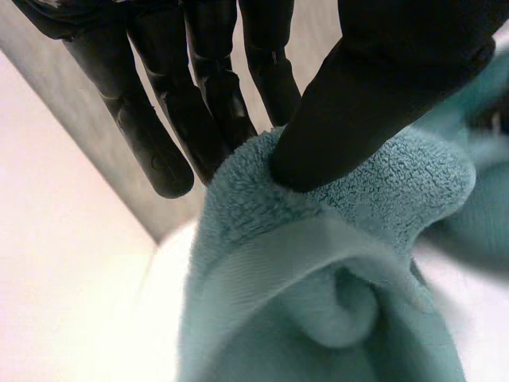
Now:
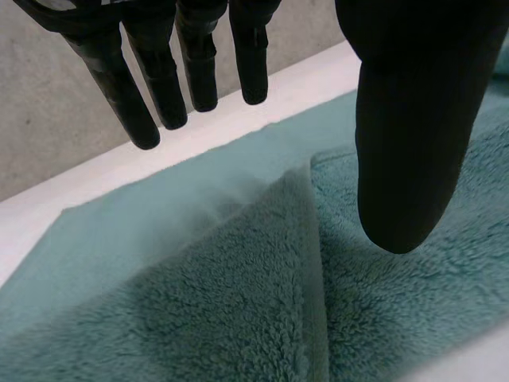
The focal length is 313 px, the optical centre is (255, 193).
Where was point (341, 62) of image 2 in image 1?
out of view
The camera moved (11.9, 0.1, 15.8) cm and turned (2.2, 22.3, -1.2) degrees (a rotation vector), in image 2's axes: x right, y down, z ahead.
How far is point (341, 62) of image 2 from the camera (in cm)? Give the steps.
Match in image 1: out of view, so can't triangulate
Depth ≈ 59.9 cm
